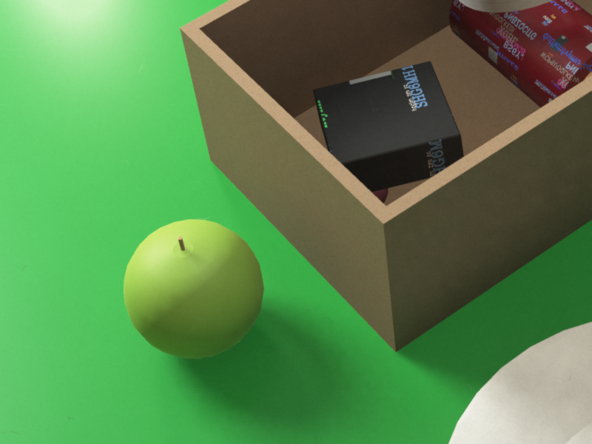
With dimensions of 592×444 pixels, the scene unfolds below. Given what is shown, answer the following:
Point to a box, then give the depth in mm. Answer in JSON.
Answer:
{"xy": [390, 126], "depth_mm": 858}

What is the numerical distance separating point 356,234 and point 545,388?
0.449 feet

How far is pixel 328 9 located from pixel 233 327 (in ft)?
0.75

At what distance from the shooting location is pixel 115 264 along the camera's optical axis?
0.91 m

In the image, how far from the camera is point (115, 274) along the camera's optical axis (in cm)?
90.3

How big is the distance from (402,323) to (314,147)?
11.8 cm

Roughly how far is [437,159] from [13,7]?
0.39m

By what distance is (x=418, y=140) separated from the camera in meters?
0.84

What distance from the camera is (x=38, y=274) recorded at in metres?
0.91

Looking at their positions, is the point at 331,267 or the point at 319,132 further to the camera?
the point at 319,132

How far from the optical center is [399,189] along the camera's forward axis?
36.11 inches

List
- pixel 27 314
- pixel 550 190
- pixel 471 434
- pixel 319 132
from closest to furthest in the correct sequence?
pixel 471 434
pixel 550 190
pixel 27 314
pixel 319 132

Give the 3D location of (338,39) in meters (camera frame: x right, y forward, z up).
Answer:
(0.028, 0.945, 0.120)

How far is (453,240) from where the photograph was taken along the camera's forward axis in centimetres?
80.4

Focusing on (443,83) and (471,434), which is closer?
(471,434)

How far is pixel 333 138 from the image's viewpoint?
0.86 meters

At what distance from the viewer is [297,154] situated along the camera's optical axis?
80.6 cm

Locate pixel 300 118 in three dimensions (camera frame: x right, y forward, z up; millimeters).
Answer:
(3, 966, 70)
